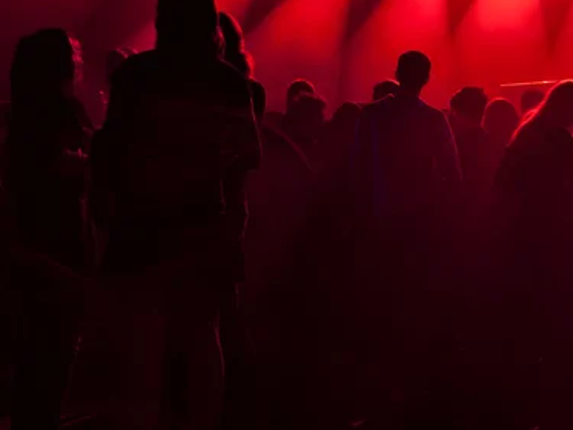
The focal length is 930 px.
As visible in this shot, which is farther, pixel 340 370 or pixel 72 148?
pixel 340 370

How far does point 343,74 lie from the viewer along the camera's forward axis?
1312 cm

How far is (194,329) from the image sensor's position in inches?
128

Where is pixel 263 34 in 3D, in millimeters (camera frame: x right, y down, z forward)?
(-326, -2568, 13183)

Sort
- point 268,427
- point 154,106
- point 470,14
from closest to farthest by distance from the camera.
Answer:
point 154,106, point 268,427, point 470,14

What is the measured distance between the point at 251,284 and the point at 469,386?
1362 millimetres

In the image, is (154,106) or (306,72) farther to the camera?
(306,72)

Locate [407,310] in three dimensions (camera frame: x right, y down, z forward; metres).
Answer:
(0.63, 0.50, 4.80)

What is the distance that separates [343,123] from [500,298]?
1367 mm

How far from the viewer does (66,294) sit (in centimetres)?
367

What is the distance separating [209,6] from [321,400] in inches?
94.6

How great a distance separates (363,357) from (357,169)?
1140 millimetres

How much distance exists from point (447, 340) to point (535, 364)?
0.61 m

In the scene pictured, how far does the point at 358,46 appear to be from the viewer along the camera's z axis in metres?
13.1

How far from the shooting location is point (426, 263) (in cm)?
471

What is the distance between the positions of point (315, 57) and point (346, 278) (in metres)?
8.61

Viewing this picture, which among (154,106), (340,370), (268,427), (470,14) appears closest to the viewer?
(154,106)

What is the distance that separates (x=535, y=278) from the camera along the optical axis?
15.7 feet

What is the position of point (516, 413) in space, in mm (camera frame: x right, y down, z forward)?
(1137, 982, 4543)

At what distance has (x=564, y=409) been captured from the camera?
4534mm

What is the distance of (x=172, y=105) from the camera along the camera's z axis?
3169mm

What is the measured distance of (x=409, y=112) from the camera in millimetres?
4540
